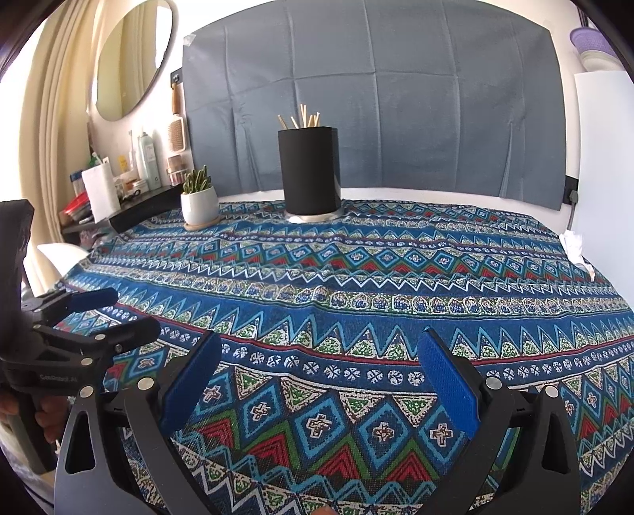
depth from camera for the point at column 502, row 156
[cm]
Its depth is about 44.8 cm.
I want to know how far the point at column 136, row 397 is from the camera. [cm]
5.2 cm from the camera.
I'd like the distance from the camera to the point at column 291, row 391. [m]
0.141 m.
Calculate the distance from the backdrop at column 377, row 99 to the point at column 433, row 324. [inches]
Estimated: 21.1 in.
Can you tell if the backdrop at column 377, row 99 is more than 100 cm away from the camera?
Nope.
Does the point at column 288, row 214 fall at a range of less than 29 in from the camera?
Yep.
